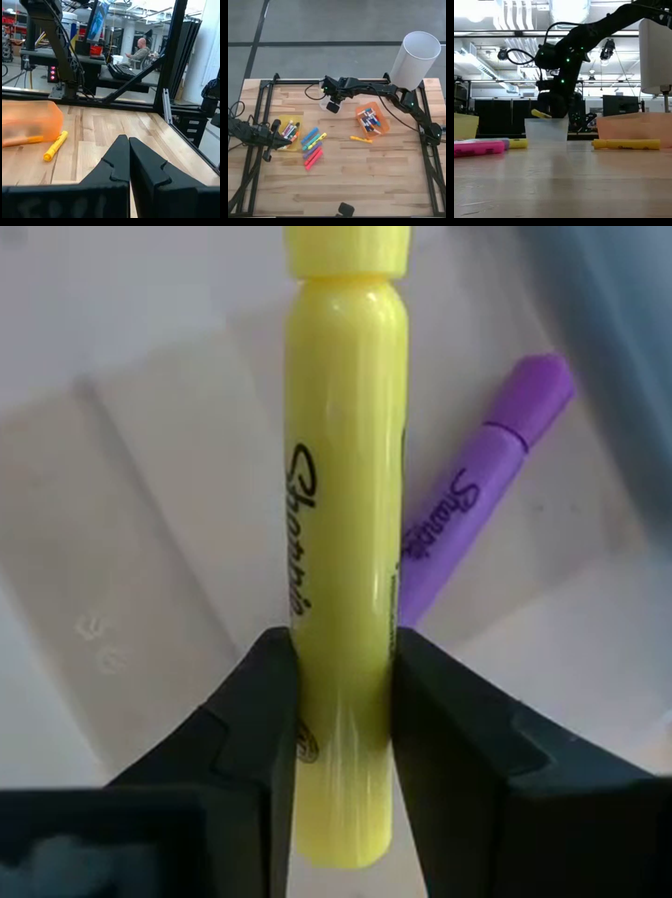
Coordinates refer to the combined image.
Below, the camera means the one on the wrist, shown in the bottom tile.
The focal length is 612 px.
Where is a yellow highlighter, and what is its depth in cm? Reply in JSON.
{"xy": [342, 545], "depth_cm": 9.6}
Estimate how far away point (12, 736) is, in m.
0.15
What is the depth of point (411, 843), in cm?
17.1
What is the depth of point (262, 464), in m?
0.17
